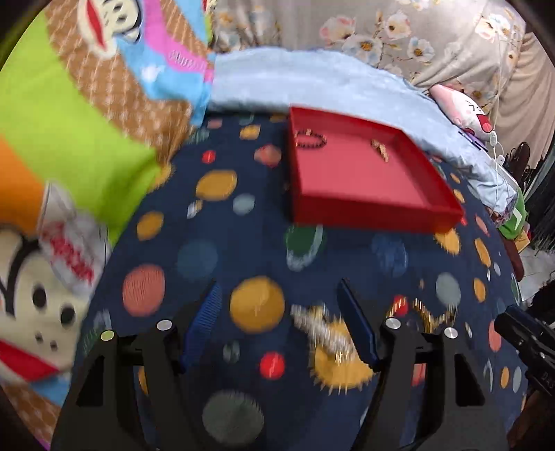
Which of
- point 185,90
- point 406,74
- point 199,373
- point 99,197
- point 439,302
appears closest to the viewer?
point 199,373

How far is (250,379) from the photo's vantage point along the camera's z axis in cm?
13.3

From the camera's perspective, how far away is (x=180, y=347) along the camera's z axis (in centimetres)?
6.3

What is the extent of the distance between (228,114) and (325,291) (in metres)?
0.395

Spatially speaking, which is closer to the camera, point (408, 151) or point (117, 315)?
point (117, 315)

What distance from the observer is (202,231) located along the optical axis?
213 millimetres

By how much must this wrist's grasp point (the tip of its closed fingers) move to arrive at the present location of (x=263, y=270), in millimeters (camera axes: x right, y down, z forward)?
(-13, 7, 63)

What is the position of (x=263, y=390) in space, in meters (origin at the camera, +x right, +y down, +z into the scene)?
(-0.011, 0.127, 0.128)

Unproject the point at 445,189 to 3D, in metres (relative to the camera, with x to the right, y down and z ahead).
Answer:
(0.256, -0.055, 0.249)

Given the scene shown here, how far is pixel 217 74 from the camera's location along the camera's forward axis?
1.523ft

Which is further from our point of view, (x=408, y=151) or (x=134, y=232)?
(x=408, y=151)

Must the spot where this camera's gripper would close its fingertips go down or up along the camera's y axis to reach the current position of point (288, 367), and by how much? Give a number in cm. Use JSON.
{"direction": "down", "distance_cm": 7.8}

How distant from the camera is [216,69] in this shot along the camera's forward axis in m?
0.520

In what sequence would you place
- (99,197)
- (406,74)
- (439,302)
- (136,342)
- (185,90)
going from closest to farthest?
(136,342) → (99,197) → (439,302) → (185,90) → (406,74)

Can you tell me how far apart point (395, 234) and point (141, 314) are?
0.947 feet

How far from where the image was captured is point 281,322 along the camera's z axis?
0.544 ft

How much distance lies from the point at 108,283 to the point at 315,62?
3.491 feet

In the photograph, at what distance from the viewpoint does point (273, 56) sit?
73.2 centimetres

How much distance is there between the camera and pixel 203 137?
336mm

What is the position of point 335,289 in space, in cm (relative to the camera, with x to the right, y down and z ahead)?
(5.4, 6.0, 18.9)

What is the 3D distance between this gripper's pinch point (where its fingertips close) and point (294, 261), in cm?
7.5

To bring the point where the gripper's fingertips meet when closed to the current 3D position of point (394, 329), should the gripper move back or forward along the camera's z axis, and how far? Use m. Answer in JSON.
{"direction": "back", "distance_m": 0.064}

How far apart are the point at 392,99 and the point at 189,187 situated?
0.752 meters

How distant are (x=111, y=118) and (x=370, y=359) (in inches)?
13.84

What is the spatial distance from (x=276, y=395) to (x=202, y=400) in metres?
0.058

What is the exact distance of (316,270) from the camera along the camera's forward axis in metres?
0.200
